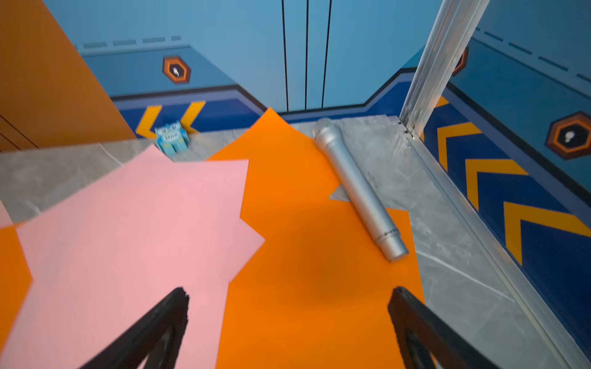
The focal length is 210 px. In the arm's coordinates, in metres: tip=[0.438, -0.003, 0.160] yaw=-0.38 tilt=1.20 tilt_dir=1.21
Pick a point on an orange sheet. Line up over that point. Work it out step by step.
Orange sheet: at (306, 315)
Spot straight below the gripper: (297, 342)
Offset right in the image ≈ 0.011 m
Offset up in the image ≈ 0.022 m
Image right, in the arm's axes = (cos(yaw), sin(yaw)) = (cos(-0.38), sin(-0.38)) = (0.929, -0.371)
Image up, in the arm's axes = (-sin(yaw), cos(yaw)) = (0.371, 0.929)
Move = offset right × image right + offset up × image up = 0.011 × (0.929, -0.371) + 0.022 × (0.371, 0.929) = (0.018, 0.016) m
Goal = tip + move = (0.438, -0.003) + (0.018, 0.016) = (0.456, 0.013) m
Length of the move = √(0.018² + 0.016²) = 0.024 m
Already lined up (within 0.02 m)? 0.024 ≥ 0.02, so no
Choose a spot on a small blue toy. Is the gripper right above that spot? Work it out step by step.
Small blue toy: at (173, 137)
Spot straight below the gripper: (297, 342)
Offset right in the image ≈ -0.228 m
Offset up in the image ≈ 0.290 m
Image right, in the arm's axes = (cos(yaw), sin(yaw)) = (cos(-0.38), sin(-0.38)) = (0.929, -0.371)
Image up, in the arm's axes = (-sin(yaw), cos(yaw)) = (0.371, 0.929)
Move = offset right × image right + offset up × image up = -0.228 × (0.929, -0.371) + 0.290 × (0.371, 0.929) = (-0.104, 0.354) m
Goal = tip + move = (0.438, -0.003) + (-0.104, 0.354) = (0.334, 0.351) m
Length of the move = √((-0.104)² + 0.354²) = 0.369 m
Lined up (within 0.02 m)? 0.369 ≥ 0.02, so no
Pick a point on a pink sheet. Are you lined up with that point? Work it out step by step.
Pink sheet: at (150, 232)
Spot straight below the gripper: (297, 342)
Offset right in the image ≈ -0.203 m
Offset up in the image ≈ 0.116 m
Image right, in the arm's axes = (cos(yaw), sin(yaw)) = (cos(-0.38), sin(-0.38)) = (0.929, -0.371)
Image up, in the arm's axes = (-sin(yaw), cos(yaw)) = (0.371, 0.929)
Move = offset right × image right + offset up × image up = -0.203 × (0.929, -0.371) + 0.116 × (0.371, 0.929) = (-0.146, 0.183) m
Goal = tip + move = (0.438, -0.003) + (-0.146, 0.183) = (0.292, 0.180) m
Length of the move = √((-0.146)² + 0.183²) = 0.234 m
Lined up (within 0.02 m)? 0.234 ≥ 0.02, so no
